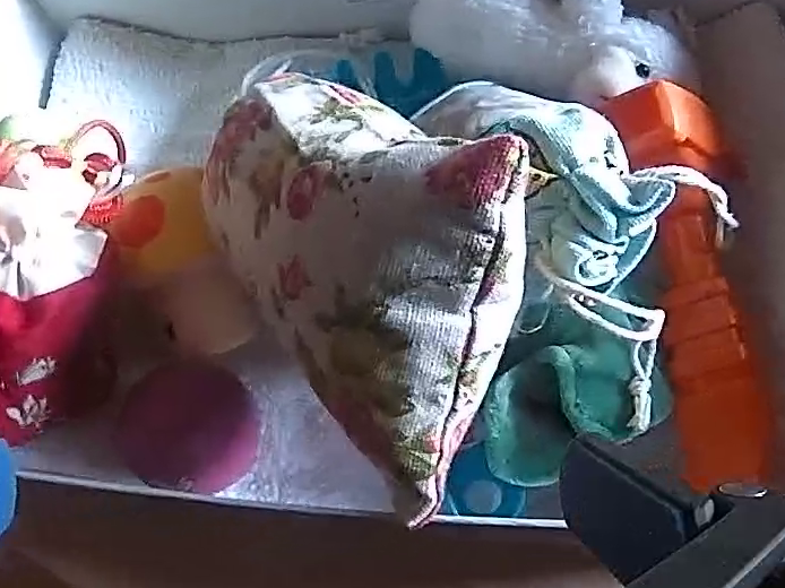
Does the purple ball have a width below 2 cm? No.
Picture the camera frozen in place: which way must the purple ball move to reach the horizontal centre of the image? Right.
